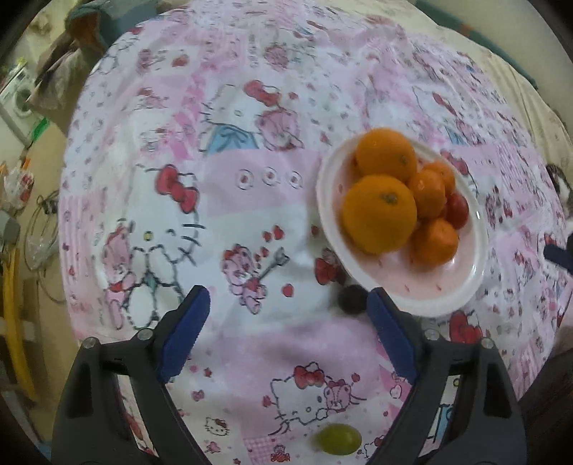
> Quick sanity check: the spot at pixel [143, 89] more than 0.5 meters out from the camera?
no
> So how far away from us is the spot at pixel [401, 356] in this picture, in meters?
0.066
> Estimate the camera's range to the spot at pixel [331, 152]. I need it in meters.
0.194
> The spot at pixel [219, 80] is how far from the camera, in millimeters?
242
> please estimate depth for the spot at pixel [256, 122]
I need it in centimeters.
20.8
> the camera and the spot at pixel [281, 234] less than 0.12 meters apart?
no
